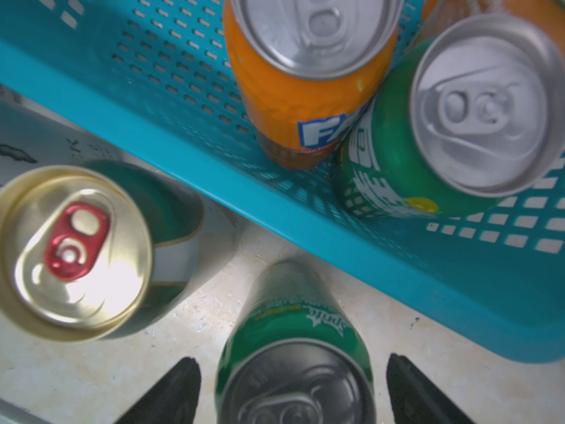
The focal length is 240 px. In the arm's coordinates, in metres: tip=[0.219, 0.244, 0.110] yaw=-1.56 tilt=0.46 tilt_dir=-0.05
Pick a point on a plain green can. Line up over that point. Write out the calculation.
Plain green can: pixel (298, 367)
Where the gripper would land: (295, 359)
Gap right in the picture ≈ 0.001 m
Gap up in the picture ≈ 0.004 m
Picture right, in the arm's axes = (cos(yaw), sin(yaw)) = (cos(-1.56), sin(-1.56)) = (0.011, -1.000)
Picture up, in the arm's axes = (-sin(yaw), cos(yaw)) = (1.000, 0.011)
Move = gap right × picture right + gap up × picture up = 0.001 × (0.011, -1.000) + 0.004 × (1.000, 0.011) = (0.004, -0.001) m
Target = tip + move = (0.219, 0.244) + (0.004, -0.001) = (0.223, 0.243) m
Length of the move = √(0.004² + (-0.001)²) = 0.004 m
Already lined up (within 0.02 m)? 0.004 < 0.02, so yes
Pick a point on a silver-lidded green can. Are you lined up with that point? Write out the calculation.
Silver-lidded green can: pixel (419, 146)
Where the gripper would land: (295, 359)
Gap right in the picture ≈ 0.039 m
Gap up in the picture ≈ 0.074 m
Picture right, in the arm's axes = (cos(yaw), sin(yaw)) = (cos(-1.56), sin(-1.56)) = (0.011, -1.000)
Picture up, in the arm's axes = (-sin(yaw), cos(yaw)) = (1.000, 0.011)
Move = gap right × picture right + gap up × picture up = 0.039 × (0.011, -1.000) + 0.074 × (1.000, 0.011) = (0.074, -0.038) m
Target = tip + move = (0.219, 0.244) + (0.074, -0.038) = (0.293, 0.206) m
Length of the move = √(0.074² + (-0.038)²) = 0.083 m
Lined up (within 0.02 m)? 0.083 ≥ 0.02, so no
